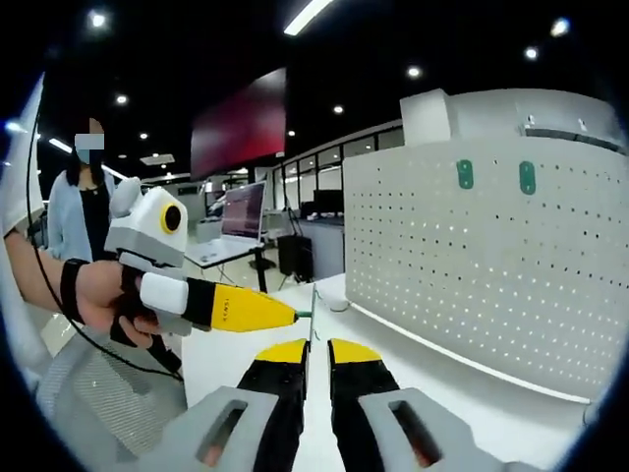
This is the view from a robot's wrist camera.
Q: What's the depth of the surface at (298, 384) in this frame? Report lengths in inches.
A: 2.5 inches.
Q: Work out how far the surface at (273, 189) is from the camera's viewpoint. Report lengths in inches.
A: 236.1 inches.
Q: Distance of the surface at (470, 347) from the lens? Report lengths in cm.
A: 25.1 centimetres.
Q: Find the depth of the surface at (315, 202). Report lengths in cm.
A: 299.2 centimetres.
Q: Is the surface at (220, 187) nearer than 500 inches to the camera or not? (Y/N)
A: Y.
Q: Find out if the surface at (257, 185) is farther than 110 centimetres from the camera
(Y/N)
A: N.
